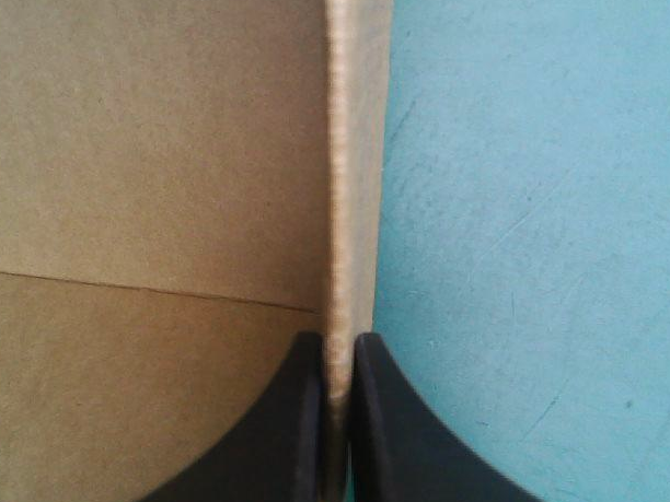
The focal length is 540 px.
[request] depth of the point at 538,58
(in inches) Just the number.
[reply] 11.5
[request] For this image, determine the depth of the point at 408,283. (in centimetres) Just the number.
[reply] 29.4
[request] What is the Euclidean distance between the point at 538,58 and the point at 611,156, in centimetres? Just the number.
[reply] 6.6
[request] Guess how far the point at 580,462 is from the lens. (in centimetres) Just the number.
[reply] 28.5
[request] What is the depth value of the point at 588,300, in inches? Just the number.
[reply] 11.3
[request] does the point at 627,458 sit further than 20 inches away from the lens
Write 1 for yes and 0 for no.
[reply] 0
